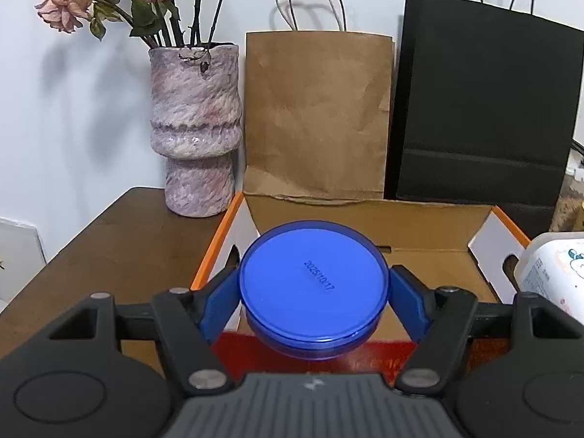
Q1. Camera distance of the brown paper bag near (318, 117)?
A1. 49.0 centimetres

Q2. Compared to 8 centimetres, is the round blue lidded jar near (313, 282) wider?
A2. No

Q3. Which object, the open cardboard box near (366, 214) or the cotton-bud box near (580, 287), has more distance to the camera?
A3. The open cardboard box

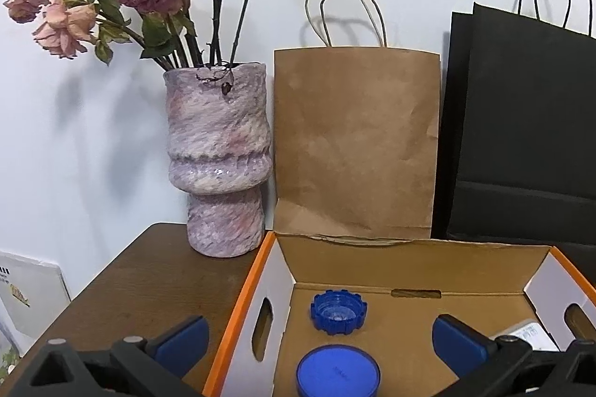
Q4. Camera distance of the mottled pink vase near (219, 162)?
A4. 38.2 centimetres

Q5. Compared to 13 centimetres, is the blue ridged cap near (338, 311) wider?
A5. No

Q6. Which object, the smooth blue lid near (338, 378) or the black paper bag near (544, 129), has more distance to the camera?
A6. The black paper bag

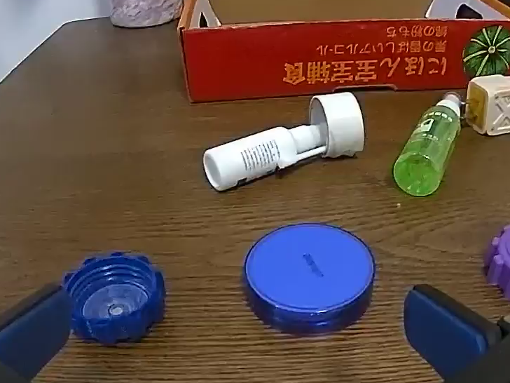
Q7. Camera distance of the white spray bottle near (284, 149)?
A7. 35.5 centimetres

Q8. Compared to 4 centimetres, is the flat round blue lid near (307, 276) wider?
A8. Yes

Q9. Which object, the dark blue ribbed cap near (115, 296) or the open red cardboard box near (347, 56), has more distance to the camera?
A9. The open red cardboard box

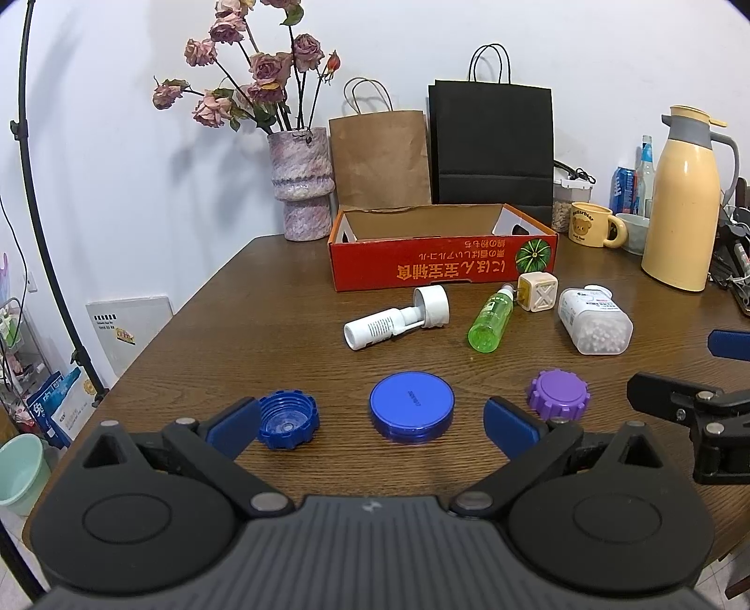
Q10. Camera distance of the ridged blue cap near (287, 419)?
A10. 25.5 centimetres

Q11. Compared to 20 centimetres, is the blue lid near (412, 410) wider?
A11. No

